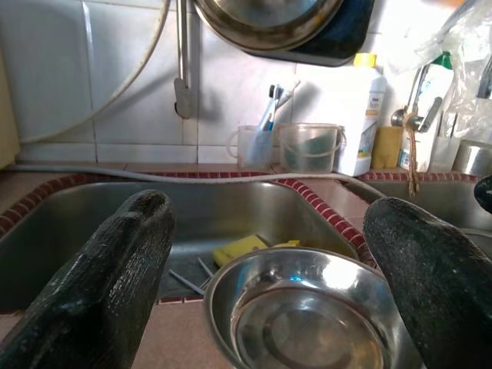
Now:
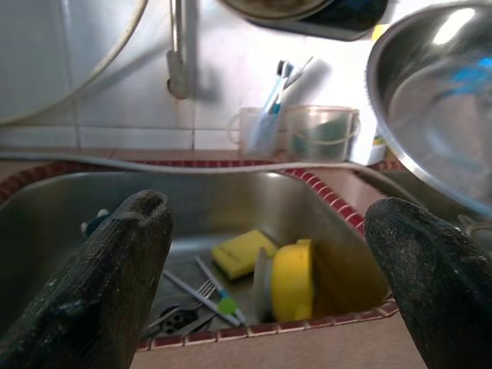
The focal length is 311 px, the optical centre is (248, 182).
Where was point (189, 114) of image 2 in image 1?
[193, 131]
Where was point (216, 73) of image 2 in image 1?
[217, 96]
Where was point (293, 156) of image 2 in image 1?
[285, 168]
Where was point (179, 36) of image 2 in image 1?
[185, 66]
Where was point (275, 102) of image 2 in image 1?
[269, 120]
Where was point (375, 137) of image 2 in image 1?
[359, 151]
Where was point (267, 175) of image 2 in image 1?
[262, 185]
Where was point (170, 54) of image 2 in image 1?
[177, 81]
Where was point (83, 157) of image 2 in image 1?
[101, 169]
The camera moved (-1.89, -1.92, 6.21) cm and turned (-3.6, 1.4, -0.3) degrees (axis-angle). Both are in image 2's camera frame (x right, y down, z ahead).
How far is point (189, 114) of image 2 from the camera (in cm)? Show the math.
Same point in image 1: (193, 131)
Lens distortion: small
With the camera's turn undone = (193, 131) rotated by (3.6, -1.4, 0.3) degrees = (185, 110)
Disparity in x = 185 - 189 = -4 px, too small to triangulate
Depth by eye ≈ 54.7 cm
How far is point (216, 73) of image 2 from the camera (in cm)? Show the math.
Same point in image 1: (217, 96)
Lens distortion: small
With the camera's turn undone = (217, 96) rotated by (3.6, -1.4, 0.3) degrees = (209, 74)
Disparity in x = 209 - 216 = -7 px, too small to triangulate
Depth by eye ≈ 53.2 cm
